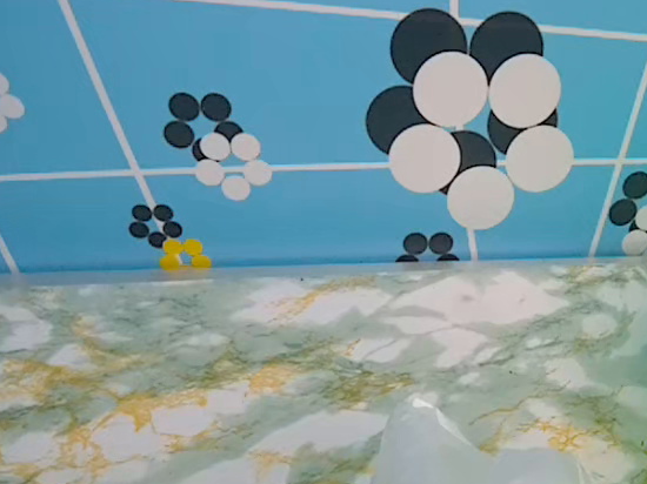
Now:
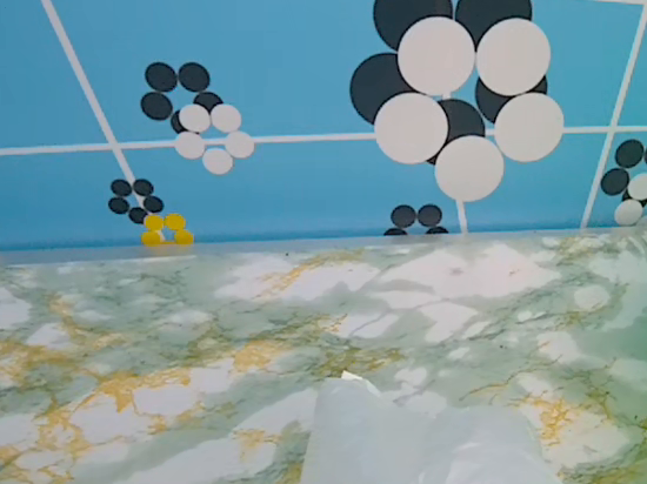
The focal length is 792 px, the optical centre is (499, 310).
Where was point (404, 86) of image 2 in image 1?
[418, 118]
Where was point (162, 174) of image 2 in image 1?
[182, 200]
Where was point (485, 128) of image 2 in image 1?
[496, 159]
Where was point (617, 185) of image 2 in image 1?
[624, 215]
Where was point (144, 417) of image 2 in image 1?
[161, 437]
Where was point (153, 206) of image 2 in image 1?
[172, 230]
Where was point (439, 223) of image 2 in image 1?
[450, 251]
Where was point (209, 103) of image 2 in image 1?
[230, 132]
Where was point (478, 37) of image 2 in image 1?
[491, 71]
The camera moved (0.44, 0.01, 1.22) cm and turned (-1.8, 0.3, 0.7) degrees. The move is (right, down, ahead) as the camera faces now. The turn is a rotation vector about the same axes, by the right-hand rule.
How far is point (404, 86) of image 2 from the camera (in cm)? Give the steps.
In image 1: (418, 118)
Lens distortion: small, but non-square pixels can throw off triangulation
Depth by eye ≈ 57.6 cm
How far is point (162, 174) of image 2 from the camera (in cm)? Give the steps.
In image 1: (182, 200)
Lens distortion: small, but non-square pixels can throw off triangulation
Depth by eye ≈ 58.2 cm
